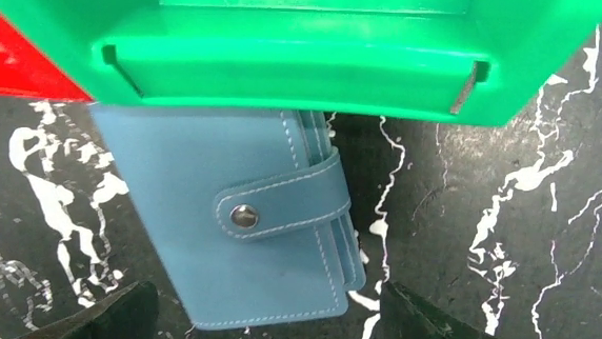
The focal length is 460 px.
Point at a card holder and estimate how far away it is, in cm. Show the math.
Position in the image: (200, 243)
Endpoints: (144, 225), (346, 185)
Span in the image = sqrt((346 - 144)**2 + (225 - 185)**2) = 206 px
Actual span ~ 7.9 cm
Depth = focal length * actual span / span in the image = 460 * 7.9 / 206 = 17.6 cm
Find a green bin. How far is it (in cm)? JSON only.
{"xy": [296, 55], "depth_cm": 11.0}
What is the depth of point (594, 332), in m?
0.191
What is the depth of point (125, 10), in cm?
12.0
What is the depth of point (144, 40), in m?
0.111
